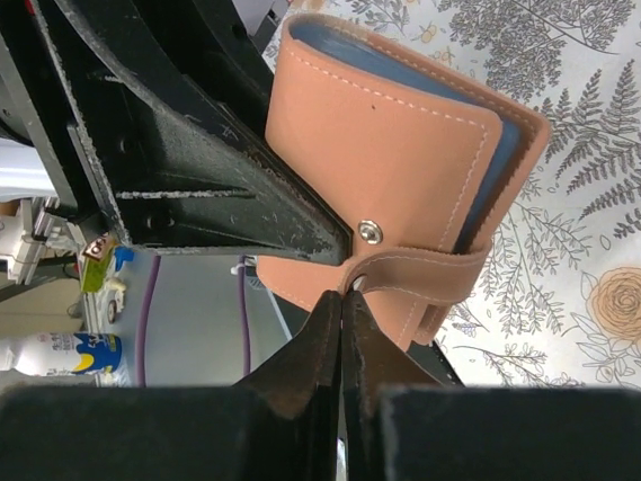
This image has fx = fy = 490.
Prompt: Which sits in front relative to the camera, the spot at pixel column 223, row 239 or the spot at pixel column 110, row 374?
Response: the spot at pixel column 223, row 239

Prompt: Please compute the straight-line distance between the spot at pixel column 110, row 374 and the spot at pixel column 302, row 113. No need to be exact. Spell it out.
Response: seventy-six centimetres

Prompt: what depth is the spot at pixel column 358, row 365 at
No need to be exact. Spell it out.
Response: nine centimetres

Prompt: What distance separates the spot at pixel column 358, row 365 from the spot at pixel column 132, row 51? No need to be exact. Spell it out.
Response: eleven centimetres

Prompt: the spot at pixel column 132, row 51 vs the spot at pixel column 439, row 139, which is further away
Response: the spot at pixel column 132, row 51

